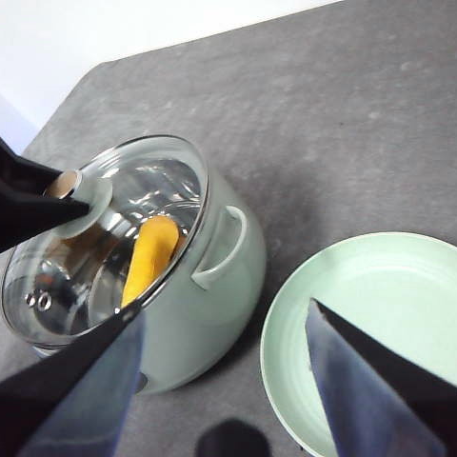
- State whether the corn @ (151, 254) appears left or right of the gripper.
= left
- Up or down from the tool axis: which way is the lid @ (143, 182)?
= down
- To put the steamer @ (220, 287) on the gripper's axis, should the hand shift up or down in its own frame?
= down
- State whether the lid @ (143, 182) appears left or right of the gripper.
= left
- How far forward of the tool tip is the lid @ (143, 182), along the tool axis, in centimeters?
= 37.8
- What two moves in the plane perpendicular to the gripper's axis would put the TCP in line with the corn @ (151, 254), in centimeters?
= left 7.7, down 11.5
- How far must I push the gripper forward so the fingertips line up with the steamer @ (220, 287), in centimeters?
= 20.7
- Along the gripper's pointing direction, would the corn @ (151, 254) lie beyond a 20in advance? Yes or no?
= No
